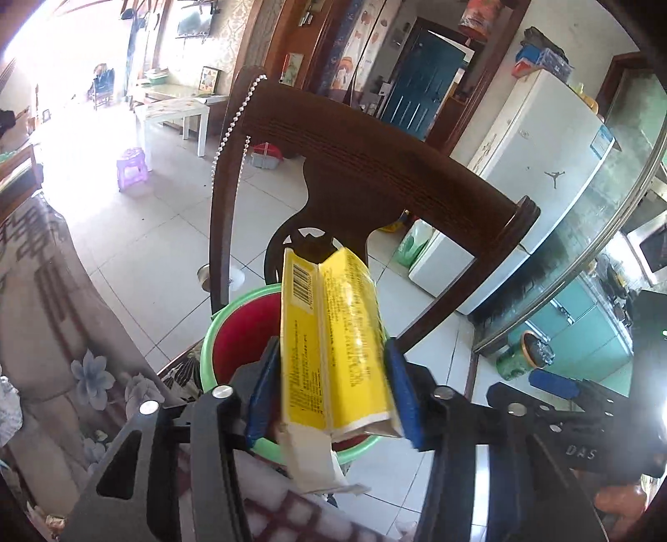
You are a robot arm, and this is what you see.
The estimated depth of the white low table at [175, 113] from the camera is 52in.
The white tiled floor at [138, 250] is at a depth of 42in.
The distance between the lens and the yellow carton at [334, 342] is 5in.
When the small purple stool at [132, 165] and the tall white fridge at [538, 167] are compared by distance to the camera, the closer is the tall white fridge.
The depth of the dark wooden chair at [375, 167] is 11in.
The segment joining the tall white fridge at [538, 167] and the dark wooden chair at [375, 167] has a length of 42in.
